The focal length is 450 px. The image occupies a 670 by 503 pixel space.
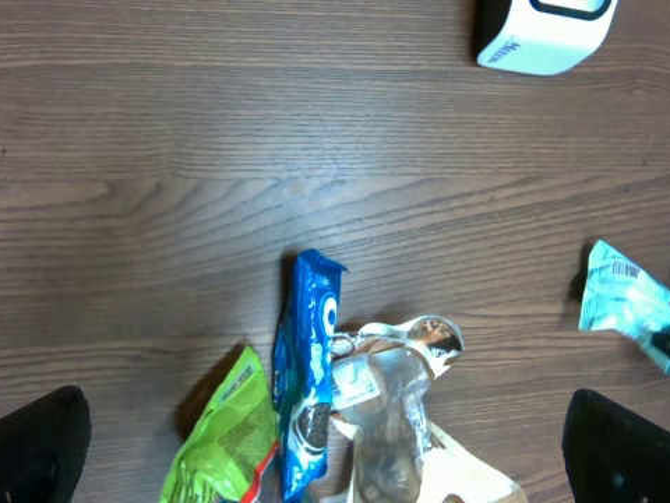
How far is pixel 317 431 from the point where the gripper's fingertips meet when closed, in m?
0.261

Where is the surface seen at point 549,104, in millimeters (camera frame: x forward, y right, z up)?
(425, 199, 137)

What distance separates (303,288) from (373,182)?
116mm

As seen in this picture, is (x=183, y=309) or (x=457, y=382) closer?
(x=183, y=309)

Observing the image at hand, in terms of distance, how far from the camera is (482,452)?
429 millimetres

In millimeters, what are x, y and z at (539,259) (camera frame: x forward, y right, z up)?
(432, 192, -7)

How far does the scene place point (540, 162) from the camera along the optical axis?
0.427m

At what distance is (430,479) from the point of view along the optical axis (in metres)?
0.329

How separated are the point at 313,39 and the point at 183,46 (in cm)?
10.4

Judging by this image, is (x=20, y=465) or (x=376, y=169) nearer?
(x=20, y=465)

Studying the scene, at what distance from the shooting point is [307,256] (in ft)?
1.123

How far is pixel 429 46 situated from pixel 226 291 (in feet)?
0.891

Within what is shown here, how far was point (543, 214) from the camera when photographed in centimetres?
43.0

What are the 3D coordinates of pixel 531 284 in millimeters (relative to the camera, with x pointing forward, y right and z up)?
(431, 184, -31)

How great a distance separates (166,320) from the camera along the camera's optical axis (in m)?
0.356

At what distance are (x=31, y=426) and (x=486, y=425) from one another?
1.389 ft

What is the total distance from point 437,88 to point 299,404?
0.288 meters

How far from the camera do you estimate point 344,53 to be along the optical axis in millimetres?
378

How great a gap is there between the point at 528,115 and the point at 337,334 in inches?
10.49

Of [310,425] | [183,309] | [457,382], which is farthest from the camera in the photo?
[457,382]

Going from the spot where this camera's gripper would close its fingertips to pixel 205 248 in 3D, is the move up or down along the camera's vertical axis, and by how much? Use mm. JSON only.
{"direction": "up", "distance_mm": 37}

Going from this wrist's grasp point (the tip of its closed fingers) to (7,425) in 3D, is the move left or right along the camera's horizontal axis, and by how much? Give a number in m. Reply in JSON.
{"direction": "left", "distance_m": 0.052}

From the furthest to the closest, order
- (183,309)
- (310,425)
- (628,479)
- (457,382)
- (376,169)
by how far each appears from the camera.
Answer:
(457,382) → (376,169) → (183,309) → (310,425) → (628,479)

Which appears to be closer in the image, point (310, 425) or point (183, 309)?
point (310, 425)

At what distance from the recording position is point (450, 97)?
1.320 feet

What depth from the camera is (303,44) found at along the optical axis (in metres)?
0.370

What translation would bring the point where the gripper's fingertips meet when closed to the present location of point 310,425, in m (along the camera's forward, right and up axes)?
(0.239, -0.014, -0.094)
